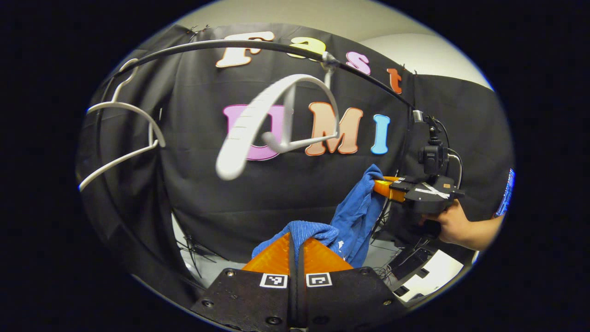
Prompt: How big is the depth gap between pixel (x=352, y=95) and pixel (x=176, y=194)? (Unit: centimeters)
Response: 11.7 centimetres

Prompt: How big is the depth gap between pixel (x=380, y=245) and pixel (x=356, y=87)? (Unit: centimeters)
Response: 31.8 centimetres

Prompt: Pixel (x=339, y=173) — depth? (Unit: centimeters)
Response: 79.2 centimetres

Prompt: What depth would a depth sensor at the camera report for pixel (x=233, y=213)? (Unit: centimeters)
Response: 70.3 centimetres

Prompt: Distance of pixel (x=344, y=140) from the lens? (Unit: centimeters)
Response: 72.8 centimetres

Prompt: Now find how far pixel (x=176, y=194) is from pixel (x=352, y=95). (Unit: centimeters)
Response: 111.2 centimetres

